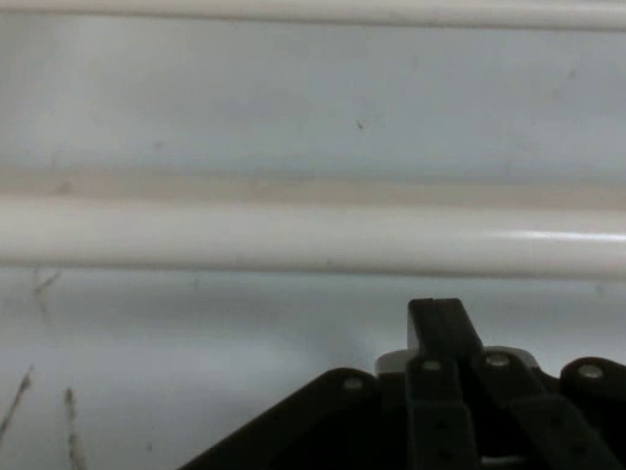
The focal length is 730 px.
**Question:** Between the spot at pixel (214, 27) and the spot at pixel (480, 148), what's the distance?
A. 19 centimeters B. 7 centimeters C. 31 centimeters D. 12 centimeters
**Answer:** D

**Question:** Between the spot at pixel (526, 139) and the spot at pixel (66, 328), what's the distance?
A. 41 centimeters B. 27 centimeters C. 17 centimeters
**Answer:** C

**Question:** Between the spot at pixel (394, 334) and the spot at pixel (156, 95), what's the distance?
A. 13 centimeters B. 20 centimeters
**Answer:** A

